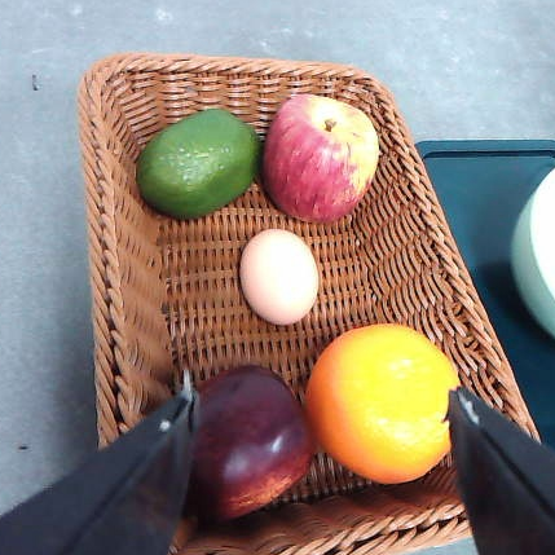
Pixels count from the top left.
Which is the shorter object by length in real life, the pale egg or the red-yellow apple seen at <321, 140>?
pale egg
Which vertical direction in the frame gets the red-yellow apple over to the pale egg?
down
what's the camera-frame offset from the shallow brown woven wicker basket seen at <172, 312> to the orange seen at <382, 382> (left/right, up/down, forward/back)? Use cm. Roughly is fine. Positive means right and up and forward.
(+11, -3, -6)
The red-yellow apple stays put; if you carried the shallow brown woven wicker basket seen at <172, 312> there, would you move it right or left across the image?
right
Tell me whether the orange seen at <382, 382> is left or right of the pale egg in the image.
right
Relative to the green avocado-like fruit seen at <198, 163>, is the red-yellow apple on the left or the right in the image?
right
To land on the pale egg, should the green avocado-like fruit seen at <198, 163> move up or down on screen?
down
